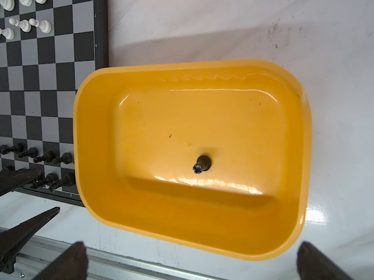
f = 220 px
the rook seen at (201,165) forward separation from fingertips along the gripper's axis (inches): 5.4
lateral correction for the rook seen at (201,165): right
